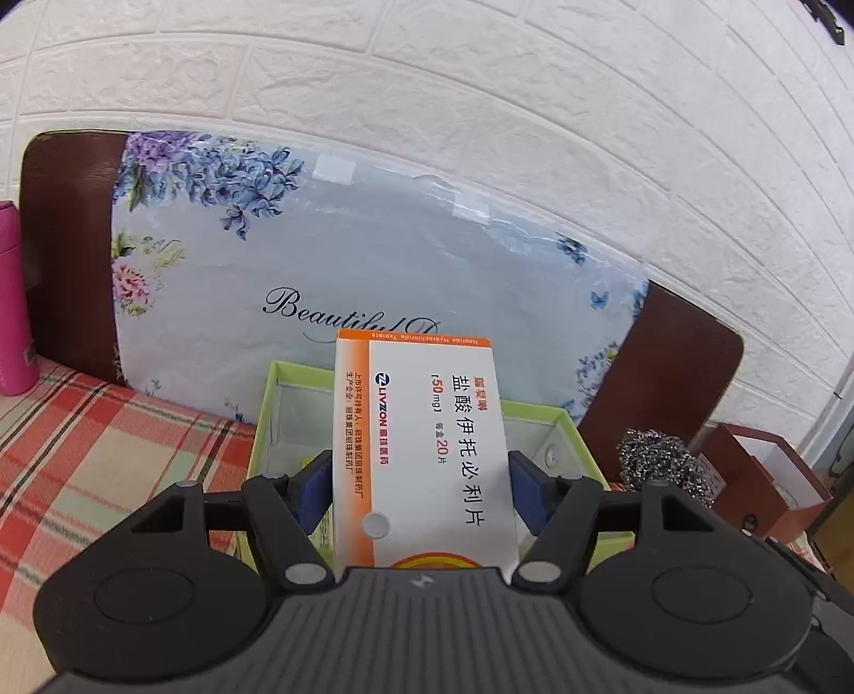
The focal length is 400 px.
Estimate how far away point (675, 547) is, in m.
0.058
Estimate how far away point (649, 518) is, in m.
0.072
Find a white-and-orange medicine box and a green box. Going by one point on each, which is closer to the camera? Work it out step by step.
White-and-orange medicine box: at (422, 495), depth ≈ 12.4 cm
Green box: at (294, 420), depth ≈ 33.1 cm
Depths: 12.4 < 33.1
Answer: white-and-orange medicine box
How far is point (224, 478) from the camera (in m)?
0.293
